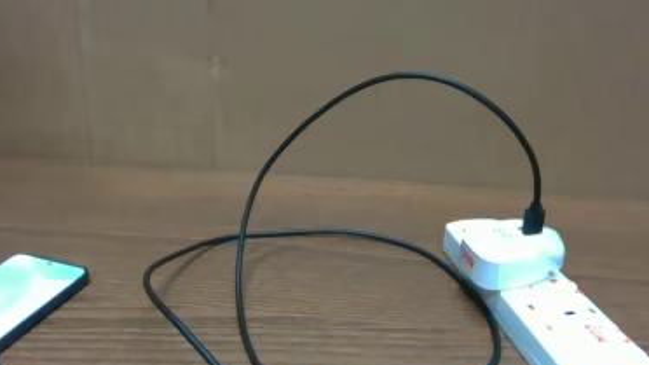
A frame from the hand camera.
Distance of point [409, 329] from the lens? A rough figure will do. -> 40 cm
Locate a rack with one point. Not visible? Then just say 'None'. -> None
